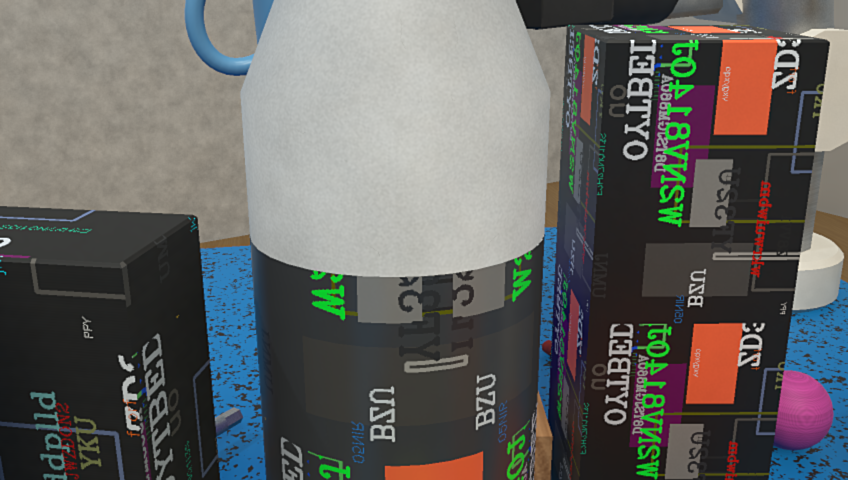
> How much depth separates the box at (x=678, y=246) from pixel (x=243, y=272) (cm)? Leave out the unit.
35.0
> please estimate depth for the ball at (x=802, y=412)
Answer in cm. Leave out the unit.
37.8
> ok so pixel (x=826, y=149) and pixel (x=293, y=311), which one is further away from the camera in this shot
pixel (x=826, y=149)
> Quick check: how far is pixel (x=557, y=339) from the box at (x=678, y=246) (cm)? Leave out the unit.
8.6
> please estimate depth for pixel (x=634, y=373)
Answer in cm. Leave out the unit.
29.2
